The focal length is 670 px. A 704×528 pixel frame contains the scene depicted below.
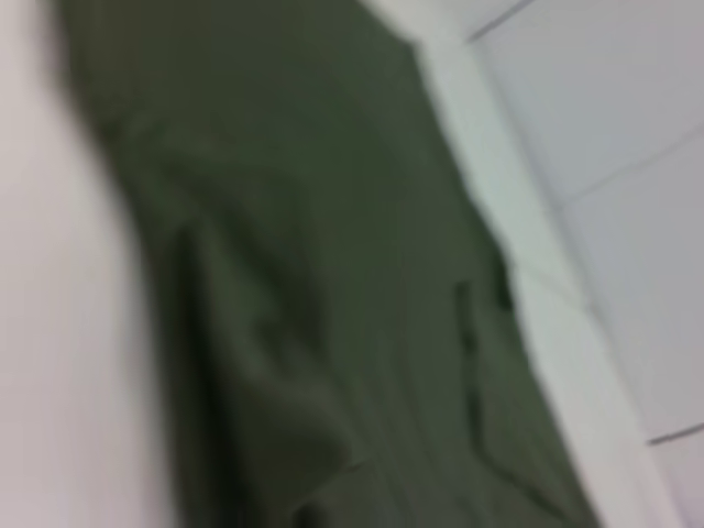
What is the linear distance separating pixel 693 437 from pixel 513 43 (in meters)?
0.68

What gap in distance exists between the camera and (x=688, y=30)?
0.96 meters

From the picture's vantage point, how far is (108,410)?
0.25 m

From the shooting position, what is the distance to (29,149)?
274 mm

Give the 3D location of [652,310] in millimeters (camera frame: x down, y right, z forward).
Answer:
(57, 414, 907)

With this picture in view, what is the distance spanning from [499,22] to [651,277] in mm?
521

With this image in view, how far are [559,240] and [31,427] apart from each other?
90.0 centimetres

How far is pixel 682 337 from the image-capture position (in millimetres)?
878

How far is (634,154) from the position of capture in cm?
97.2

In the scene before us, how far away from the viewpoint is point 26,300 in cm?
24.3

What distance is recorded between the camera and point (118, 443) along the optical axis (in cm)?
24.4

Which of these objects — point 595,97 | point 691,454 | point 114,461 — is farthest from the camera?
point 595,97

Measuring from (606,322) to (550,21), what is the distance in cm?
50.7

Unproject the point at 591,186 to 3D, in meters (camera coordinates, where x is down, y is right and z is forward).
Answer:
(-0.122, 0.366, 1.001)

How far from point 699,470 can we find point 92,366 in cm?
81.4

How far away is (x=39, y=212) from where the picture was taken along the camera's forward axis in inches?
10.34

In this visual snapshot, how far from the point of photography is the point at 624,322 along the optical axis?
36.51 inches

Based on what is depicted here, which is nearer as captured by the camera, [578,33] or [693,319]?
[693,319]

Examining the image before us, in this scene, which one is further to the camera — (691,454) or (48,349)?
(691,454)

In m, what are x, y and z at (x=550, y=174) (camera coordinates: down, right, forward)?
(-0.146, 0.320, 1.046)

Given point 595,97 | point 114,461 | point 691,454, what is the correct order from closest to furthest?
1. point 114,461
2. point 691,454
3. point 595,97

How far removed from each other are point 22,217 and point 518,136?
95.1cm
